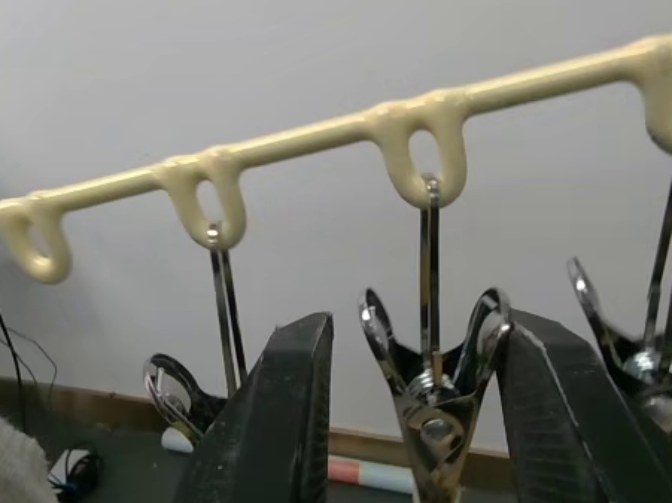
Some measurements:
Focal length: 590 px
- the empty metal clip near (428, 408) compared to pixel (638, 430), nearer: pixel (638, 430)
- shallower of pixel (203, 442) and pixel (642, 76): pixel (203, 442)
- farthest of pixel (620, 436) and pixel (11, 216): pixel (11, 216)
